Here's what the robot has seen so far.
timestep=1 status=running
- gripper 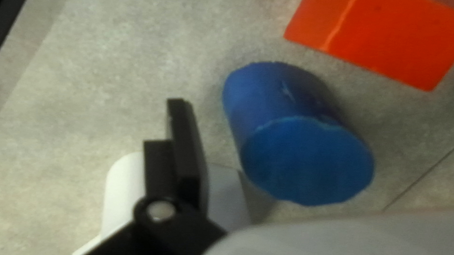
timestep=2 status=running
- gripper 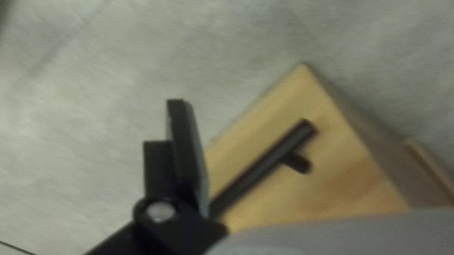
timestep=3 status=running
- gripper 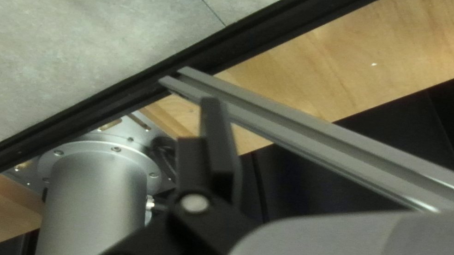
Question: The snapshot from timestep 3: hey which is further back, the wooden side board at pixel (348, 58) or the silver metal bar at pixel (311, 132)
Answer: Looks like the wooden side board.

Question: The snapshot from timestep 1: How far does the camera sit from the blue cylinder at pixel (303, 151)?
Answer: Approximately 15.4 cm.

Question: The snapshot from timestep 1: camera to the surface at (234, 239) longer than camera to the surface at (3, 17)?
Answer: no

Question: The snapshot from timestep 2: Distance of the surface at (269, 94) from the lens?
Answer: Roughly 38.7 cm from the viewpoint.

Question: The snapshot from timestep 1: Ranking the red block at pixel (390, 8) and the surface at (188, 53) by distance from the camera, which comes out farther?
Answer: The surface at (188, 53) sits farther back.

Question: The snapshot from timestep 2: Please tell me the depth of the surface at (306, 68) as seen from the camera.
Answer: Somewhere near 37.2 cm.

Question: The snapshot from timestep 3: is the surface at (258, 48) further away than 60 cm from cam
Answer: no

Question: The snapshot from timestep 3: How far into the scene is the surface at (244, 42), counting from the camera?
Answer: 34.7 cm or so.

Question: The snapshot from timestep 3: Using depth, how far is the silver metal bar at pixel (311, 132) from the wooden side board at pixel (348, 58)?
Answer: 12.6 cm

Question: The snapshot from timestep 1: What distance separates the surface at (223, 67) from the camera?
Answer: Its depth is about 17.8 cm.

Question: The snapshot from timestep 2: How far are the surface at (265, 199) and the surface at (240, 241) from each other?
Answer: Best guess: 26.8 cm.

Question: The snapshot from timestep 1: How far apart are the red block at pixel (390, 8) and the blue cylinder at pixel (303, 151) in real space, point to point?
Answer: Approximately 4.7 cm.

